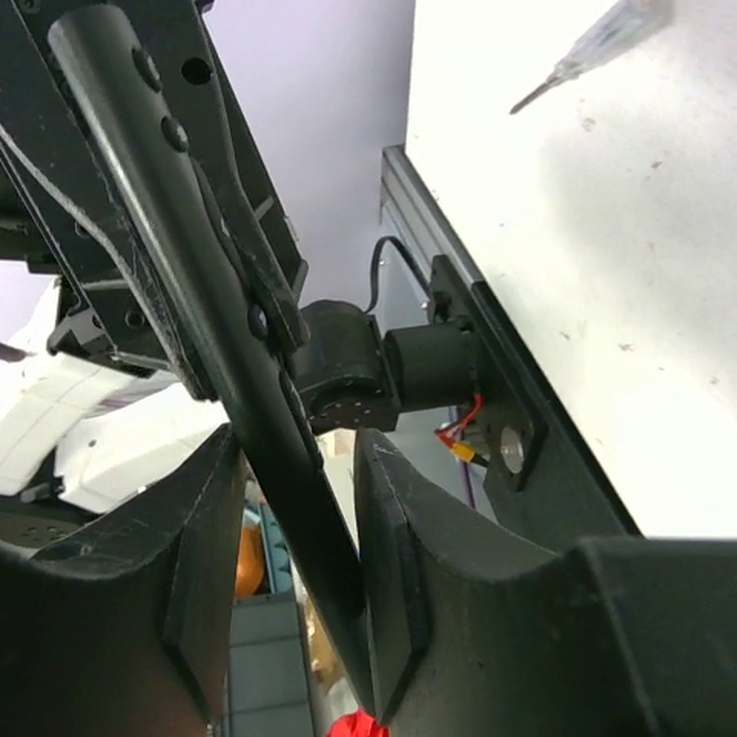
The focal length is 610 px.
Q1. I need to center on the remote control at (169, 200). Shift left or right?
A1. Left

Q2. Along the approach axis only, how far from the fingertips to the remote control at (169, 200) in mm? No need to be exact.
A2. 6 mm

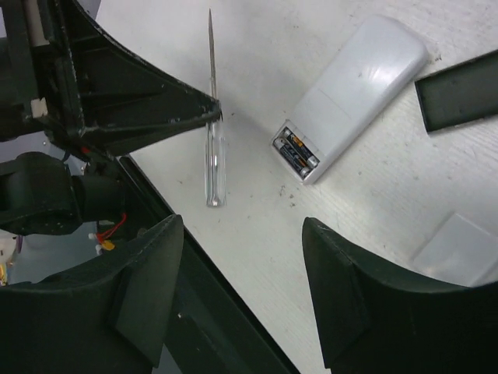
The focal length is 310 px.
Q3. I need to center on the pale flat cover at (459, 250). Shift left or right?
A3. Right

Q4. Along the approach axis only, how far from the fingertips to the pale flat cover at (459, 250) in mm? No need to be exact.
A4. 13 mm

